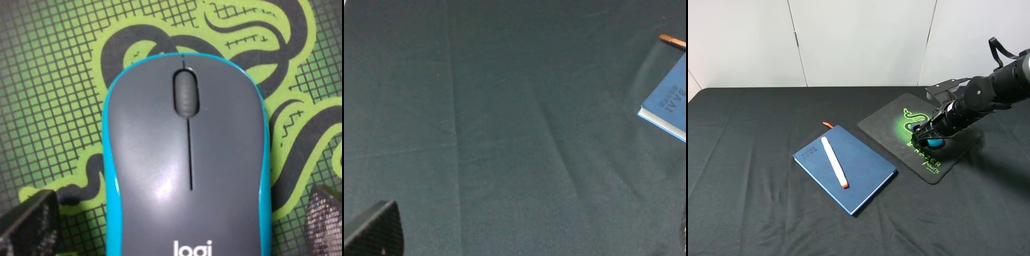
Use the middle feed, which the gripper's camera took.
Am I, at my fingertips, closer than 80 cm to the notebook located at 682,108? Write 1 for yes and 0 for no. 1
